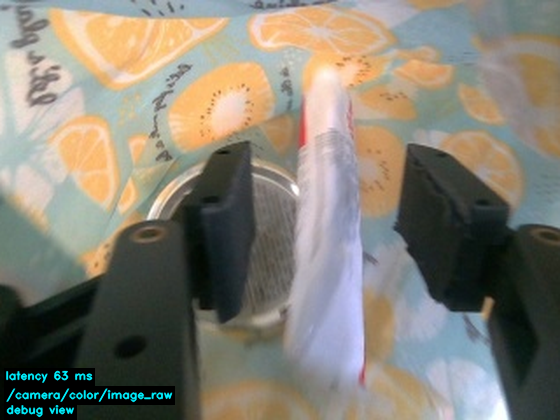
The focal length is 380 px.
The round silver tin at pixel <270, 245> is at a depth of 14 centimetres.
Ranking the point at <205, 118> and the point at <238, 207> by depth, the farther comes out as the point at <205, 118>.
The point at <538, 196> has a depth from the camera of 18 centimetres.
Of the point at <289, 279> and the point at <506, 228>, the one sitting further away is the point at <289, 279>.
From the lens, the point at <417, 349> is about 15 centimetres away.
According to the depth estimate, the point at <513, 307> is 7 centimetres from the camera.
